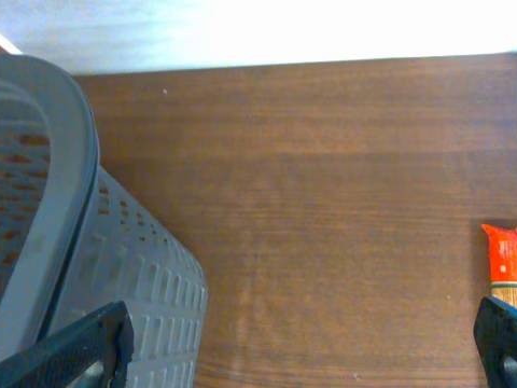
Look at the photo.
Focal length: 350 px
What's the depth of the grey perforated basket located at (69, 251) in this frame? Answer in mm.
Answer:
141 millimeters
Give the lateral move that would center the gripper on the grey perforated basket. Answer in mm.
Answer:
left by 95 millimeters
